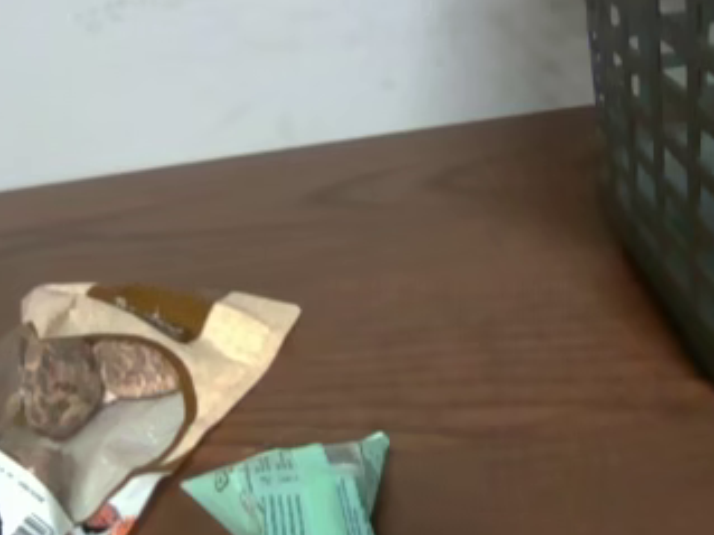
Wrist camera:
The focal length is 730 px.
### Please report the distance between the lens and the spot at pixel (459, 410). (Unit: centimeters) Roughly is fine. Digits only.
34

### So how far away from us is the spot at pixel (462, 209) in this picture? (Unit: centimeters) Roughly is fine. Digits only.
50

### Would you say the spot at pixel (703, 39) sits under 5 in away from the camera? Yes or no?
No.

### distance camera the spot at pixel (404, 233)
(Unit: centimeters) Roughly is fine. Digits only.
48

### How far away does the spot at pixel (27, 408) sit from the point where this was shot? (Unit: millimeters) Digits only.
341

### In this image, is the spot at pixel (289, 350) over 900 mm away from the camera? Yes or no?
No.

